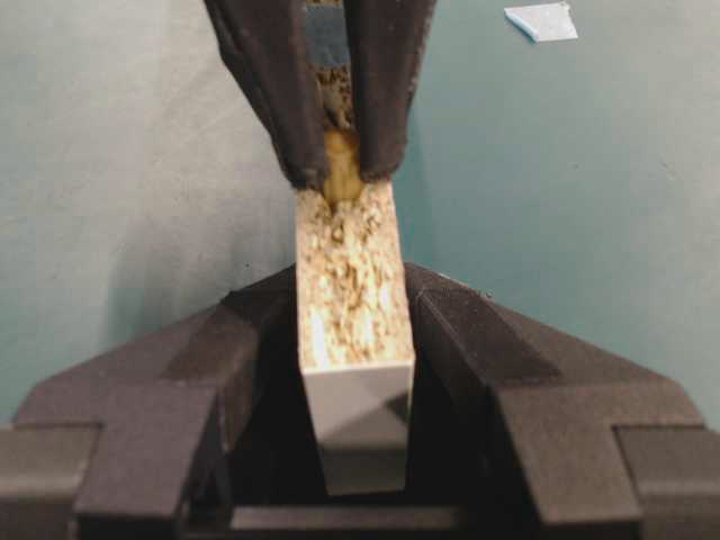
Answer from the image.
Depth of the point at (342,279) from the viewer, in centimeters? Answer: Somewhere near 12.6 cm.
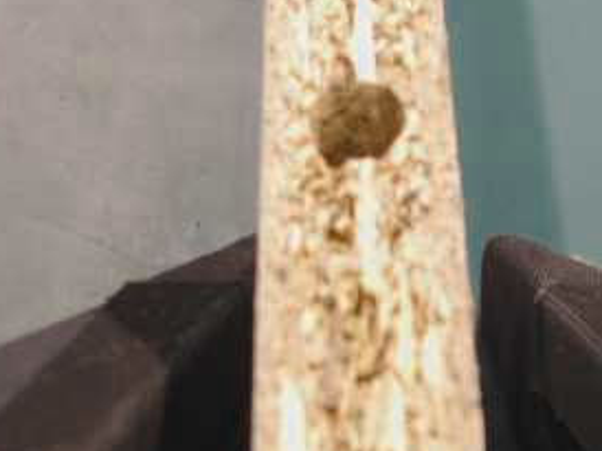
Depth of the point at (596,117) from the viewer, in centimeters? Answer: Somewhere near 20.5 cm.
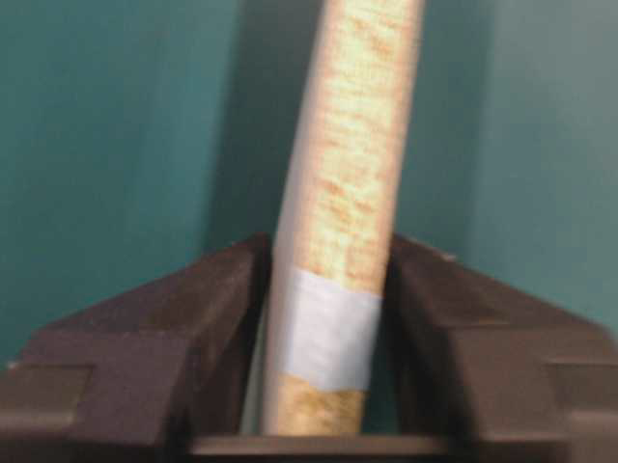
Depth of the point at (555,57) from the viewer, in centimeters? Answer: Somewhere near 16.1 cm.
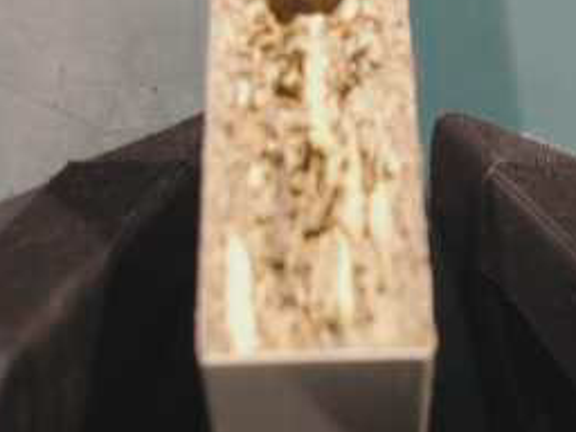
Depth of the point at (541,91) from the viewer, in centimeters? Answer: Somewhere near 19.4 cm.
